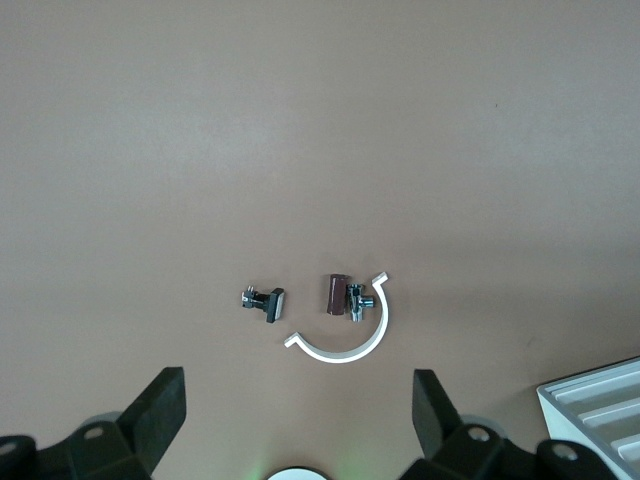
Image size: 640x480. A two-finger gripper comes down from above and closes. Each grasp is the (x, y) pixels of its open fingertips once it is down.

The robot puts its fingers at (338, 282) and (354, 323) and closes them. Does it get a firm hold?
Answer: No

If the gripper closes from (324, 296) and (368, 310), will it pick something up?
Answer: Yes

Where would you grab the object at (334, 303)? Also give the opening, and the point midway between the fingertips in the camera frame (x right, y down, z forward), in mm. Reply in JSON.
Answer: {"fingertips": [[322, 309], [364, 281]], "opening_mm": 81, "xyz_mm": [33, 82, 625]}

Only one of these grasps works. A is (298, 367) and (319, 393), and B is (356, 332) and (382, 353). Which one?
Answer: B

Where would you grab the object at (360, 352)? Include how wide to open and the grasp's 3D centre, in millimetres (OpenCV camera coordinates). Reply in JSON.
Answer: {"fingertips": [[359, 335], [371, 355]], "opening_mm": 40, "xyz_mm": [70, 167, 638]}

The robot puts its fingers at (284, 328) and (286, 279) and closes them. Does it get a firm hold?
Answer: No

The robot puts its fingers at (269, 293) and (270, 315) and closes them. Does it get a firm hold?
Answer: No

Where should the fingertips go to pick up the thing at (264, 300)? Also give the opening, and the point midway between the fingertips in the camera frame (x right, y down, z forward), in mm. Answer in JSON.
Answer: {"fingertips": [[263, 288], [265, 324]], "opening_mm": 61, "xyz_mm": [-96, 101, 630]}

